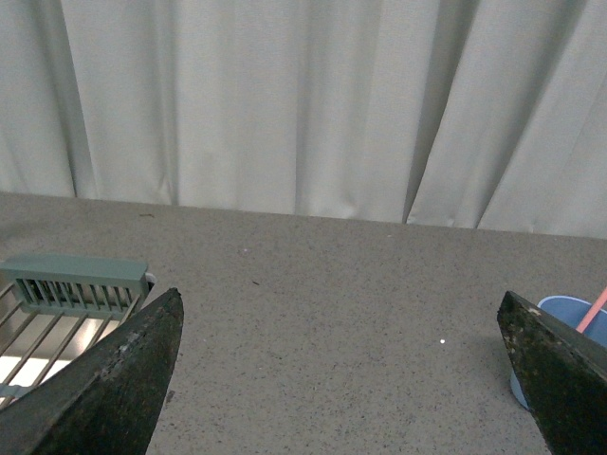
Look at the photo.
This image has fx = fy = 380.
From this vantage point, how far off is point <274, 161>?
About 60.7 centimeters from the camera.
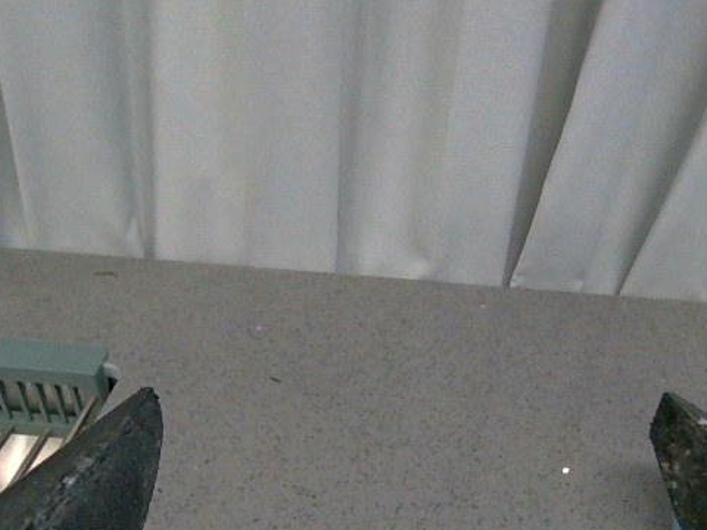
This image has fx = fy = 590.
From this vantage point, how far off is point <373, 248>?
About 65.2 centimeters from the camera.
